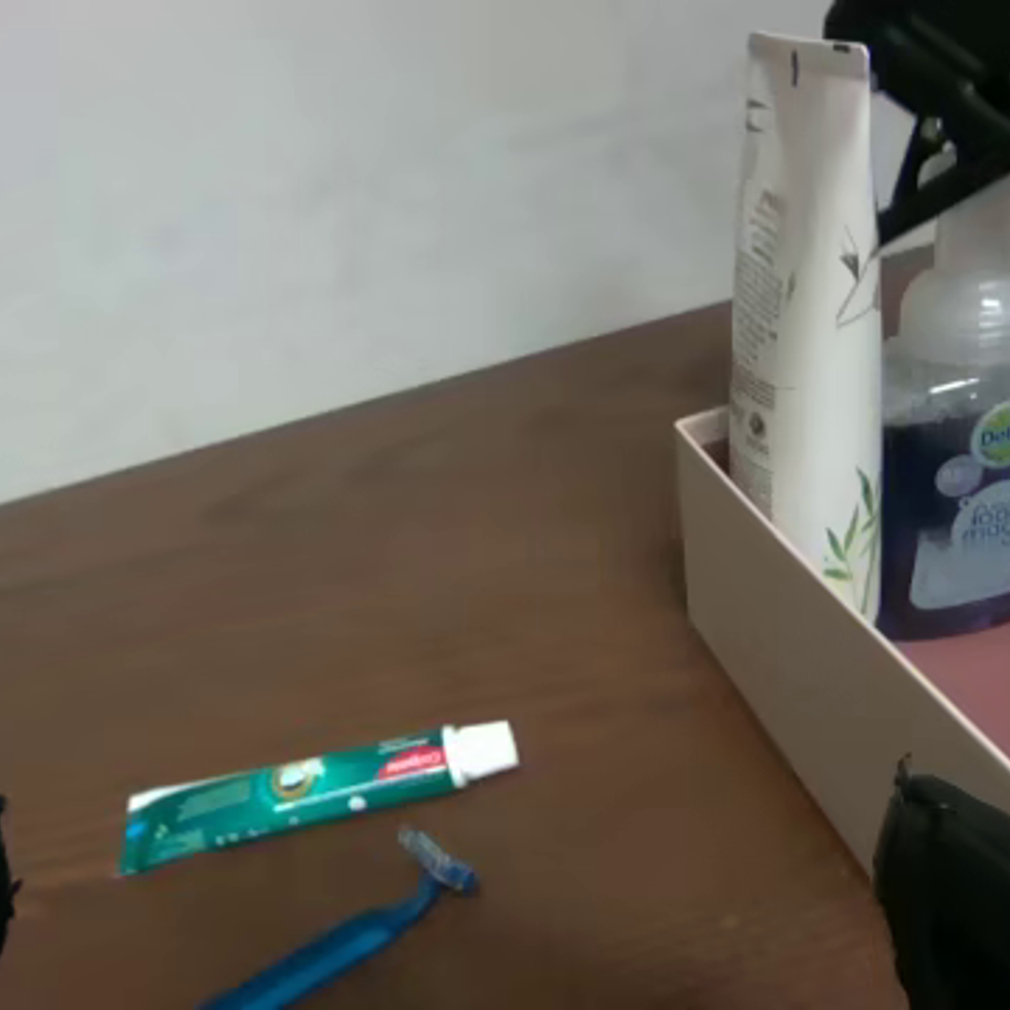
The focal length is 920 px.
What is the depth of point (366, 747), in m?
0.33
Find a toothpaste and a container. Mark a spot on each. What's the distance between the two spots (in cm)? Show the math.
Toothpaste: pixel (321, 786), depth ≈ 31.7 cm
Container: pixel (784, 660), depth ≈ 27.7 cm
Gap in the image plane ≈ 15.4 cm
Depth gap = 31.7 - 27.7 = 4.0 cm
Distance = √(gap in the image plane² + depth gap²) = √(15.4² + 4.0²) = 15.9 cm
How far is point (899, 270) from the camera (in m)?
0.62
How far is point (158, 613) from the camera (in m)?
0.46
